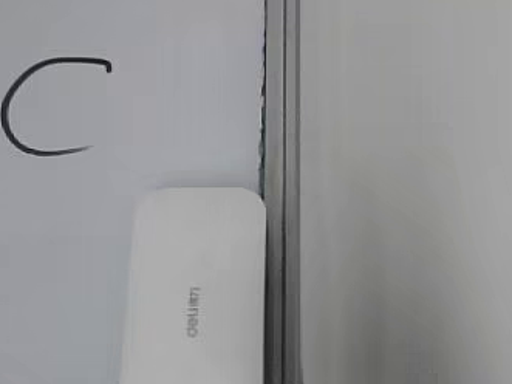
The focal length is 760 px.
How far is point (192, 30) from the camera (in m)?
0.422
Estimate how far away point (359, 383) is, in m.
0.369
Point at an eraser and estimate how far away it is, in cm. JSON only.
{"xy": [197, 338], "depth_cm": 34.0}
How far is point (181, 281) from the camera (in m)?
0.351
